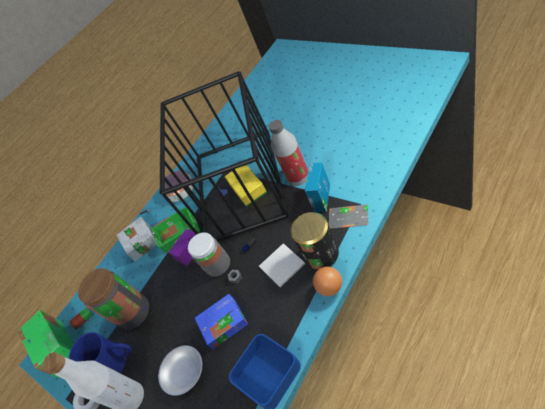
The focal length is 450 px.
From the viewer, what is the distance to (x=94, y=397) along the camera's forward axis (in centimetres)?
78.5

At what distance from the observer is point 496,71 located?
2.05 meters

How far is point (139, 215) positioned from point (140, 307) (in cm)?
30.8

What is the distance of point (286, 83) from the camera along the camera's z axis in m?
1.33

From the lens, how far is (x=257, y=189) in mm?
1068

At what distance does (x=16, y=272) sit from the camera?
2327 millimetres

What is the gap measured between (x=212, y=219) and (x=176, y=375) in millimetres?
328

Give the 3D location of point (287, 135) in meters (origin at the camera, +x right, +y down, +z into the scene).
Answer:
(0.032, -0.150, 0.974)

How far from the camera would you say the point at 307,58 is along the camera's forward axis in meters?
1.37

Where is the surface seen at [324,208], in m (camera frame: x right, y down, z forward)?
(0.116, 0.008, 0.992)

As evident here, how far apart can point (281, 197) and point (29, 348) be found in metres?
0.64

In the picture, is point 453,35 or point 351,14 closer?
point 453,35

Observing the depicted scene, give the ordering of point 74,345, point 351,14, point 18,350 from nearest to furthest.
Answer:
point 74,345 → point 351,14 → point 18,350

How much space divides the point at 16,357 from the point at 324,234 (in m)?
1.80

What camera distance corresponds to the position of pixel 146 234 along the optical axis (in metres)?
1.10

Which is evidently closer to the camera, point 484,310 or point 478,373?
point 478,373

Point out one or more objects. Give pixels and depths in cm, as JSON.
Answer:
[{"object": "bowl", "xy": [180, 370], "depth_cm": 88.8}, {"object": "ball", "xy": [327, 281], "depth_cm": 84.1}, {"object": "box", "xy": [317, 187], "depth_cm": 94.7}, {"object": "bottle", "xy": [96, 382], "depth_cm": 77.4}]

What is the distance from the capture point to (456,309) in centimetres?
149.2
